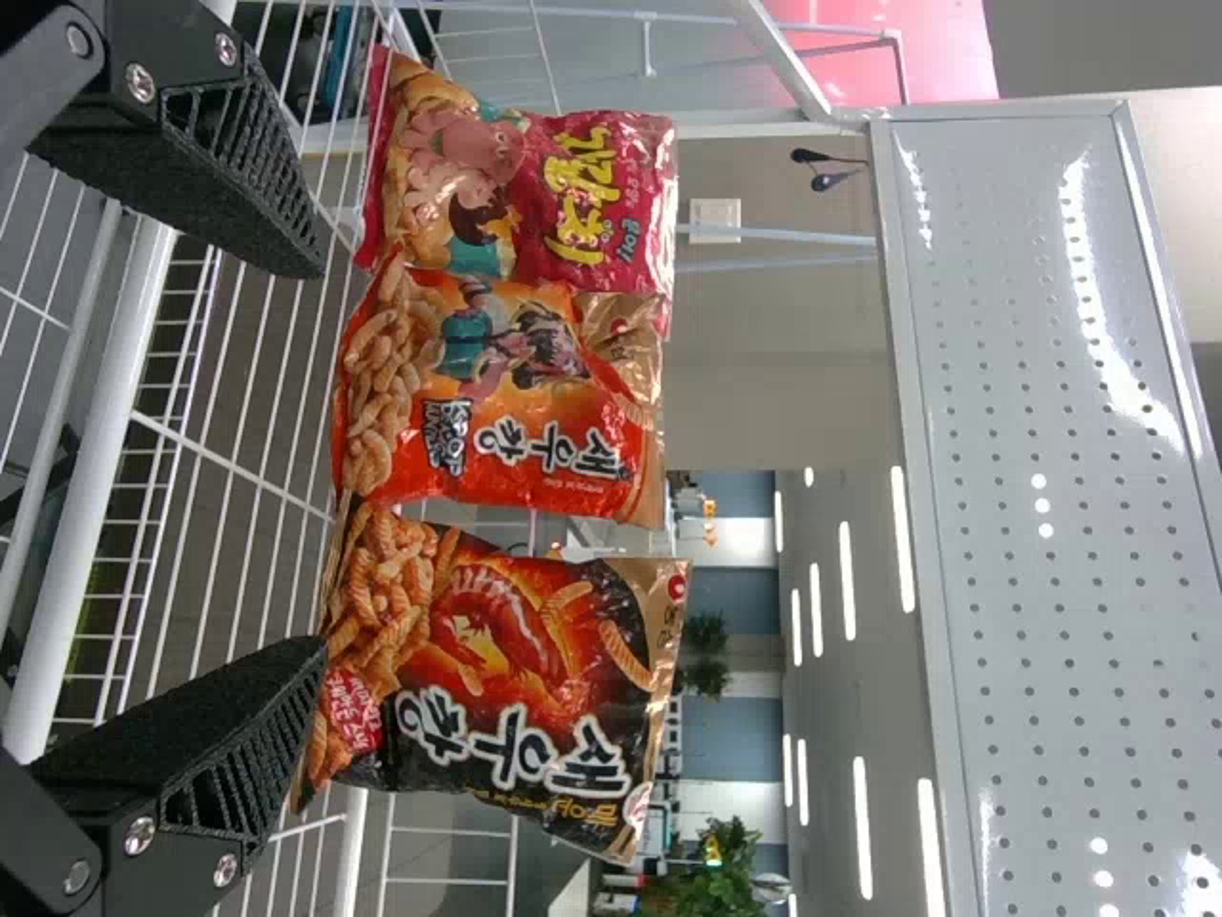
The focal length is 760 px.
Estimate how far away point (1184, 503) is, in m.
0.46
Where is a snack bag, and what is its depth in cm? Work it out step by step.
Position in the image: (478, 396)
Edge pixels: (339, 374), (655, 401)
Apparent size = sqrt((655 - 339)**2 + (401 - 374)**2) = 317 px
Actual size ~ 19.1 cm
Distance from the camera = focal length * actual size / apparent size = 760 * 19.1 / 317 = 45.8 cm
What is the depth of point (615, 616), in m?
0.41
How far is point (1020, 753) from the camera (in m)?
0.42
